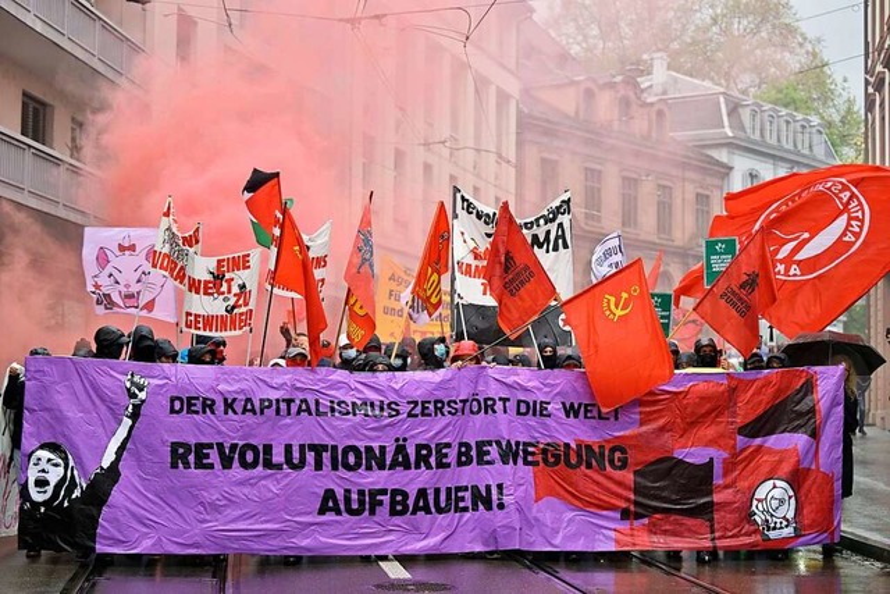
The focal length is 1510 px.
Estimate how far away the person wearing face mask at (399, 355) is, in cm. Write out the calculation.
Endpoints: (400, 343), (400, 371)
True size: about 29.4 cm
Size in pixels = 371 - 343 = 28 px
Distance = focal length * true size / size in pixels = 1510 * 29.4 / 28 = 1585.5 cm
